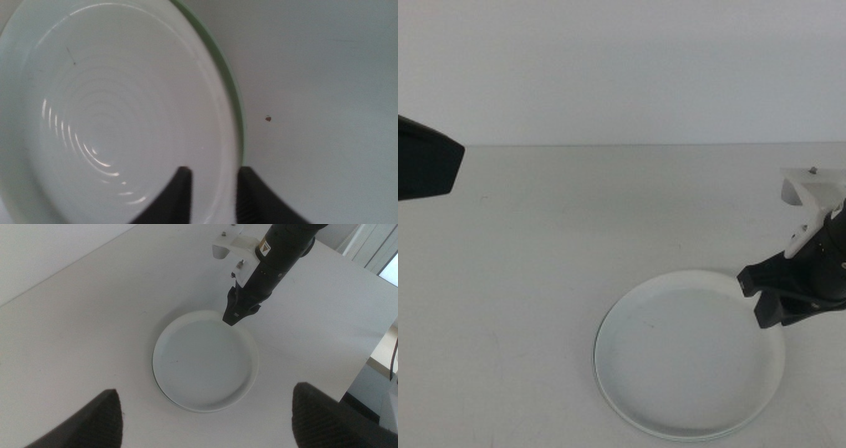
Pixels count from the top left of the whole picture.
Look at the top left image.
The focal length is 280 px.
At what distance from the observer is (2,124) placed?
19.8cm

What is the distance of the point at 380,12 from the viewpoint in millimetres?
151

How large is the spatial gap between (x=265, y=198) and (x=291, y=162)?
0.094 m

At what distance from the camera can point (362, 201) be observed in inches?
6.54

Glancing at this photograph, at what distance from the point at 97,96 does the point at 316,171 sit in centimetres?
14.5

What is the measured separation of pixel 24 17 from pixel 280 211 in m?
0.195

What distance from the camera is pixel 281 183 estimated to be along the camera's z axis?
0.587 ft

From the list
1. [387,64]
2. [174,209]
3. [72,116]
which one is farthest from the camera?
[72,116]

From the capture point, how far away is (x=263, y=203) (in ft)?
0.282

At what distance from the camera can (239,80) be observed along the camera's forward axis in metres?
0.177

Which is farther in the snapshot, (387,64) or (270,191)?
(387,64)

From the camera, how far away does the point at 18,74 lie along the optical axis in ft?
0.647

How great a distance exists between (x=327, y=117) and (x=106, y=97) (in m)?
0.136

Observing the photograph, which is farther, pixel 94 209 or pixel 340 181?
pixel 94 209

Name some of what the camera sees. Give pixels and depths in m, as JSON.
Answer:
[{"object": "green bowl", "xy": [231, 87], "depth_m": 0.178}]

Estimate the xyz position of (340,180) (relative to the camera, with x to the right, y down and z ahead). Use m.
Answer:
(0.084, 0.041, 0.168)

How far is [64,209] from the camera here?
0.202 meters

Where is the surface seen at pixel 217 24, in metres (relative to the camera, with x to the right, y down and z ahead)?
(0.011, -0.054, 0.176)
